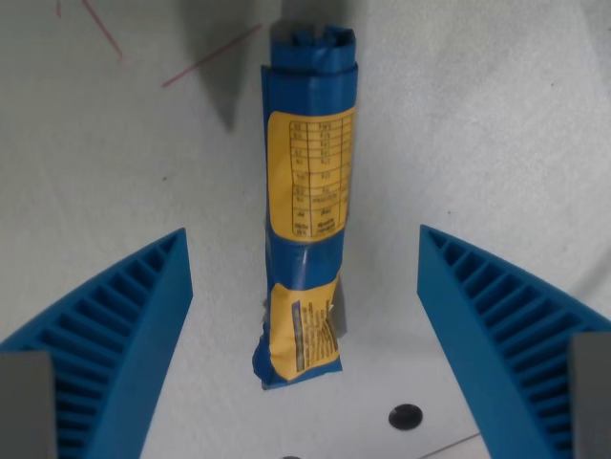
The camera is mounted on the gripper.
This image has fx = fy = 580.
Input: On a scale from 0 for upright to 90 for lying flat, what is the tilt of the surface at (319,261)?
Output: Around 67°.
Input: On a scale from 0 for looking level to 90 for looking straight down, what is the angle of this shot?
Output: Around 64°.
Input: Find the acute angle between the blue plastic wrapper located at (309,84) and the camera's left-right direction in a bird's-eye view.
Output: Around 89°.
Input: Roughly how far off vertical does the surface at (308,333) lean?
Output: Around 83°.
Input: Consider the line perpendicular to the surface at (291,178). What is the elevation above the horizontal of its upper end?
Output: Around 64°.
